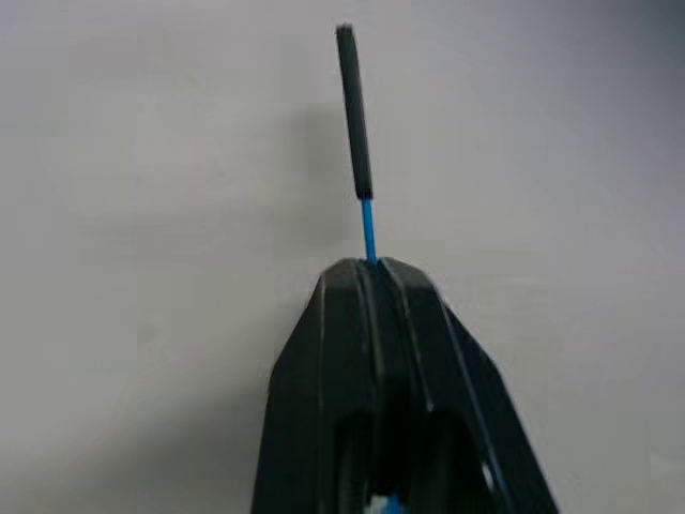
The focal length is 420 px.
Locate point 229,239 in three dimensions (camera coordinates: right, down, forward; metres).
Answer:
(-0.029, -0.004, 0.110)

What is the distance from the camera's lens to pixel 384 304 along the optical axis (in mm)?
70

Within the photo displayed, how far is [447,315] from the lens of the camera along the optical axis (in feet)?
0.222

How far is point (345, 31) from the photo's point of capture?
0.313ft

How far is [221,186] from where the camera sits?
114mm

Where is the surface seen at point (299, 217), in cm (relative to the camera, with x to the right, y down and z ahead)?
(-1.1, -0.9, 11.0)

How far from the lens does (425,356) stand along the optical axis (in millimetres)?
61

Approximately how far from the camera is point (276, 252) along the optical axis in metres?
0.108

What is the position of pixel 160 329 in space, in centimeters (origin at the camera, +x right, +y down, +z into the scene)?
(-4.3, 1.8, 10.0)

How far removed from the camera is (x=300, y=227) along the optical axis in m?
0.109

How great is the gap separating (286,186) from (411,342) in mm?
63

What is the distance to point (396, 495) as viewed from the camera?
0.215 ft

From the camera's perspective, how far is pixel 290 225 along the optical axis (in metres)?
0.110
